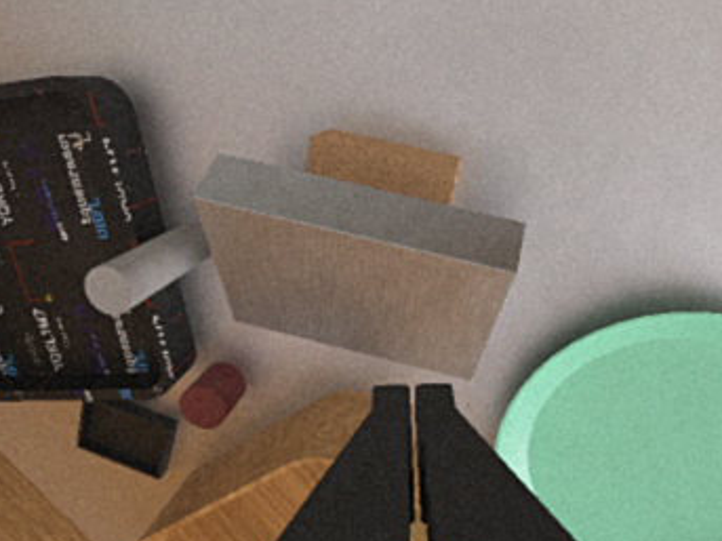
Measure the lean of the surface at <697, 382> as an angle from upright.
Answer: 90°
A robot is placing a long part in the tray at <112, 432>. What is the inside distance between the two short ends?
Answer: 62 mm
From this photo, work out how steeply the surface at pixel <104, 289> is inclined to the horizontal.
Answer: 0°
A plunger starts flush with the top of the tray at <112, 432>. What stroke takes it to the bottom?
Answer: 9 mm
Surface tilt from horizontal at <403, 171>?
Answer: 0°
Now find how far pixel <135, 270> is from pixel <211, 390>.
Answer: 104 mm
